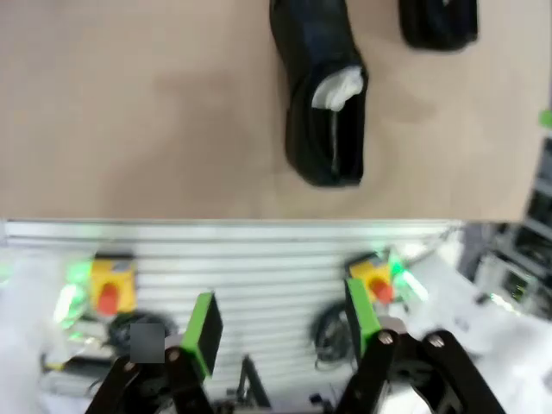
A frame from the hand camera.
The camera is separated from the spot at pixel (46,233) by 17.0 inches.
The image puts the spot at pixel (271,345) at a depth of 25.8 inches.
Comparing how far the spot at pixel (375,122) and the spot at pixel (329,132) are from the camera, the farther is the spot at pixel (375,122).
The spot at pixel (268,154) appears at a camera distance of 14.1 inches.
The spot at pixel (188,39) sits 11.2 inches from the camera.
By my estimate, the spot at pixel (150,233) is 19.4 inches from the camera.
